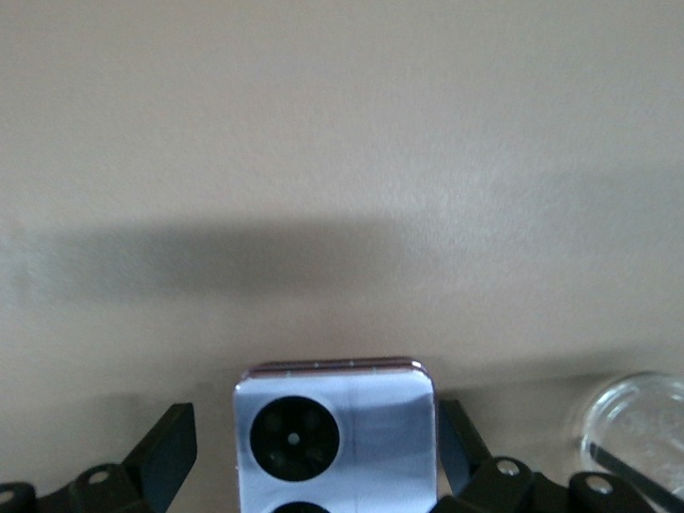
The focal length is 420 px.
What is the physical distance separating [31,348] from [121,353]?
3.6cm

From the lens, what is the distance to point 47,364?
162 mm

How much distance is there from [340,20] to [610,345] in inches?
6.48

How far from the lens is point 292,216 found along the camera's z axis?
159mm

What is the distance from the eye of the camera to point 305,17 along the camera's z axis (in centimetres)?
15.5

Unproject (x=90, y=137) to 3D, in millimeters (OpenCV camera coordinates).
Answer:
(-98, -46, 158)

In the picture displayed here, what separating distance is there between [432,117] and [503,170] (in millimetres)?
34

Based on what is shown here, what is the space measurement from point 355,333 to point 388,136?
3.04 inches

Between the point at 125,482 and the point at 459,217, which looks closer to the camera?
the point at 125,482

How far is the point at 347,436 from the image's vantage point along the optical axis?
0.150 metres

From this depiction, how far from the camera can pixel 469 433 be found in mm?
123

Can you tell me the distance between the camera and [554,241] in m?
0.160

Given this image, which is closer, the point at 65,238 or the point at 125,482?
the point at 125,482

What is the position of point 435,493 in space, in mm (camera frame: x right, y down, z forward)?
(34, 88, 153)

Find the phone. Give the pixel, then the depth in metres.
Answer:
(335, 440), 0.150 metres

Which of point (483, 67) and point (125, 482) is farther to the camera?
point (483, 67)

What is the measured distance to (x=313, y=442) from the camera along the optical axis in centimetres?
15.0

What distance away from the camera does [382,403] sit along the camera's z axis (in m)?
0.150
